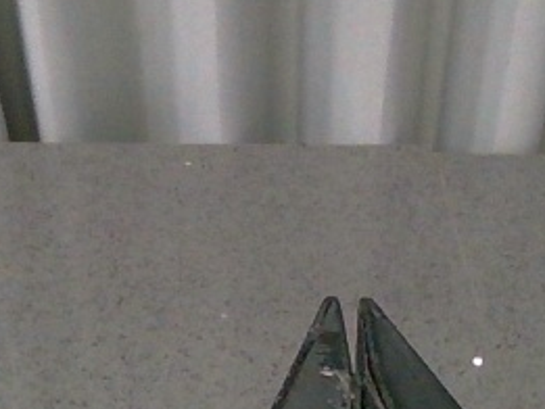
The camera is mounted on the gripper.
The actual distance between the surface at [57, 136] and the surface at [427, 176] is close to 30.6 centimetres.
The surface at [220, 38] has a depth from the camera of 63.7 centimetres.
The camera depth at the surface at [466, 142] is 71.3 centimetres.
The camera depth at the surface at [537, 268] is 54.8 centimetres.
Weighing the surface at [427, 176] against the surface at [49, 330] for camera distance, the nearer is the surface at [49, 330].
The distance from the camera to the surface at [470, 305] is 52.0 centimetres.
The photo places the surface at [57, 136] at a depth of 69.4 centimetres.
